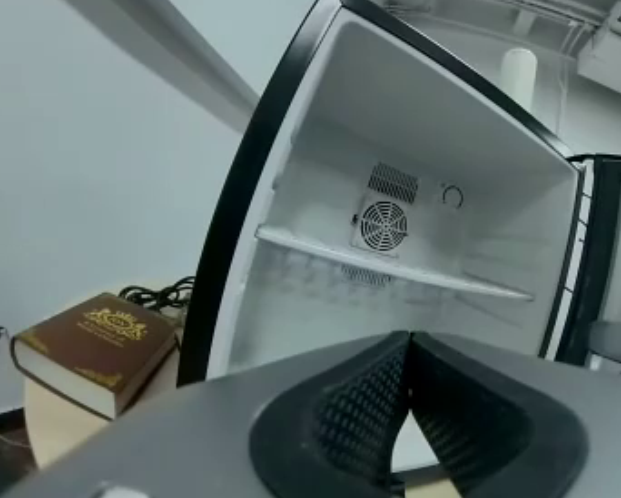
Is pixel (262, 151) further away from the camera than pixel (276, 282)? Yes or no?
no
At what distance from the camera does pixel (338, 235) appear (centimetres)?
42.1
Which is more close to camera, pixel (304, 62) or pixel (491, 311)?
pixel (304, 62)
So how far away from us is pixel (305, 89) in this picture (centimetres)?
19.0
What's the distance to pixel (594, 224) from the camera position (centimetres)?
21.5
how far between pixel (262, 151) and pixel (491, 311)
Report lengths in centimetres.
39.8
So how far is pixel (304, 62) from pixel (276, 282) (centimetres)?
30.6
